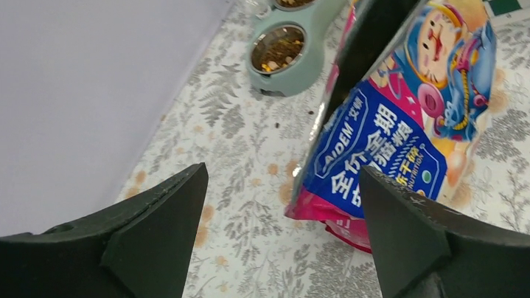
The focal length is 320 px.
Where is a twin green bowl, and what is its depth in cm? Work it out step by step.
Pixel: (301, 23)
Edges: (265, 18), (324, 39)
Size in pixels = sqrt((324 - 265)^2 + (39 - 18)^2) = 63 px
Actual size: about 12.6 cm
Distance from the camera = focal length * actual size / size in pixels = 320 * 12.6 / 63 = 64.0 cm
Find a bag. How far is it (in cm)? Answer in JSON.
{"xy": [400, 122], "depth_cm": 26.2}
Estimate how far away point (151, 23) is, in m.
0.656
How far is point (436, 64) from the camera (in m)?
0.299
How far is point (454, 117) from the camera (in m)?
0.303
